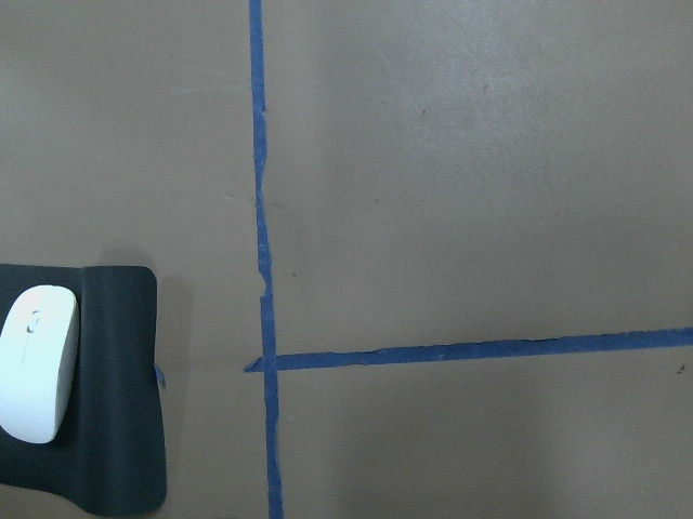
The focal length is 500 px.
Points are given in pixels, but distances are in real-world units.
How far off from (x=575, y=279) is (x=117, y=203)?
32.8cm

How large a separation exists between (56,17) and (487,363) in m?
0.441

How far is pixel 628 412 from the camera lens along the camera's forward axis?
28.3 cm

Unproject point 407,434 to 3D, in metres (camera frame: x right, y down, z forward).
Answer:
(0.037, 0.109, 0.310)

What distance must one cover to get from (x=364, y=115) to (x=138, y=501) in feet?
1.004

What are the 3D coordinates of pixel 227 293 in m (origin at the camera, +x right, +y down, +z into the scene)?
(-0.084, 0.025, 0.352)

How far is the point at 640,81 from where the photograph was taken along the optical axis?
303 mm

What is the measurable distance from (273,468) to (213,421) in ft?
0.172

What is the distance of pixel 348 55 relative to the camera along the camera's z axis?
350mm

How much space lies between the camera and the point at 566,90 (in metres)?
0.312

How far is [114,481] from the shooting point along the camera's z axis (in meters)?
0.340

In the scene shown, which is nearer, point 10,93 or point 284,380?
point 284,380

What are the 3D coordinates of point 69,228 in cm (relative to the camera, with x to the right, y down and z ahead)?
(-21.7, -2.3, 39.1)

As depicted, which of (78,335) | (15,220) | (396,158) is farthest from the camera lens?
(15,220)

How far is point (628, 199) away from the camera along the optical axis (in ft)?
0.973

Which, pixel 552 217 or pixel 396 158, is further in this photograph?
pixel 396 158

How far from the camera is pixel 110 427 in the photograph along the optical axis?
0.339m

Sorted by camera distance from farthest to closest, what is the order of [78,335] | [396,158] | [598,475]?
[78,335] → [396,158] → [598,475]

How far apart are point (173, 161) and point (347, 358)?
196 millimetres

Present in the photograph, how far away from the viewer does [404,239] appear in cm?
32.6

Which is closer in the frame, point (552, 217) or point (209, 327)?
point (552, 217)

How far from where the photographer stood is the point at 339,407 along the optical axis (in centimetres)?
32.3

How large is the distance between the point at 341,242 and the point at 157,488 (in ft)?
0.692
